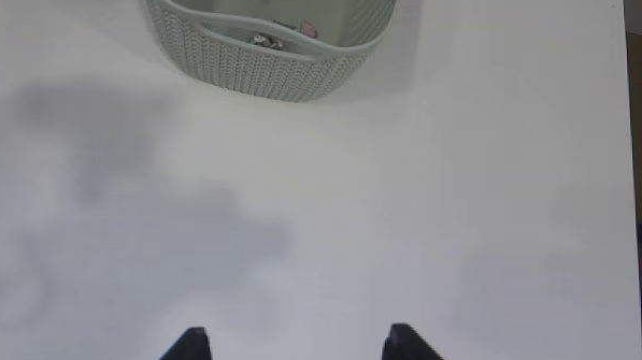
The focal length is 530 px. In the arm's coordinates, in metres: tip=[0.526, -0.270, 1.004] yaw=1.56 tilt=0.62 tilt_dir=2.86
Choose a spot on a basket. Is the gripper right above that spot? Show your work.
Basket: pixel (205, 29)
Where the gripper would land: (223, 327)
Offset right in the image ≈ -0.017 m
Offset up in the image ≈ 0.162 m
Image right, in the arm's axes = (cos(yaw), sin(yaw)) = (cos(1.56), sin(1.56)) = (0.011, 1.000)
Image up, in the arm's axes = (-sin(yaw), cos(yaw)) = (-1.000, 0.011)
Move = offset right · image right + offset up · image up = -0.017 · (0.011, 1.000) + 0.162 · (-1.000, 0.011) = (-0.162, -0.015) m
Target = tip + move = (0.526, -0.270) + (-0.162, -0.015) = (0.364, -0.285) m
Length of the move = √((-0.162)² + (-0.015)²) = 0.163 m
Lined up (within 0.02 m)? 0.163 ≥ 0.02, so no
